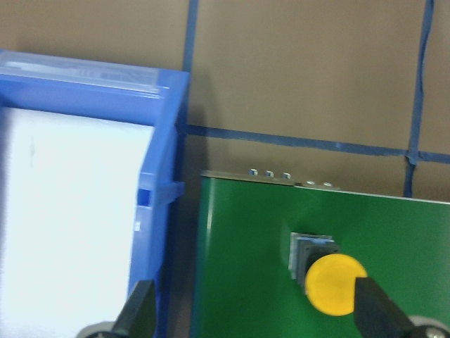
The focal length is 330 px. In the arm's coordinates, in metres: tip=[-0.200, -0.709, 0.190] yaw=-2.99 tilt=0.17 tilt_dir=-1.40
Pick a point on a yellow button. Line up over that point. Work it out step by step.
Yellow button: at (332, 276)
Going straight down, the gripper lands at: (243, 246)
Error right in the image ≈ 0.056 m
Error up in the image ≈ -0.012 m
Image right, in the arm's axes = (cos(yaw), sin(yaw)) = (cos(-2.99), sin(-2.99)) = (-0.989, -0.151)
Image up, in the arm's axes = (-sin(yaw), cos(yaw)) = (0.151, -0.989)
Move = error right · image right + error up · image up = 0.056 · (-0.989, -0.151) + (-0.012) · (0.151, -0.989) = (-0.057, 0.003) m
Goal = tip + move = (-0.200, -0.709) + (-0.057, 0.003) = (-0.257, -0.706) m
Length of the move = √((-0.057)² + 0.003²) = 0.057 m
Lined up before the move (within 0.02 m)? 0.057 ≥ 0.02, so no
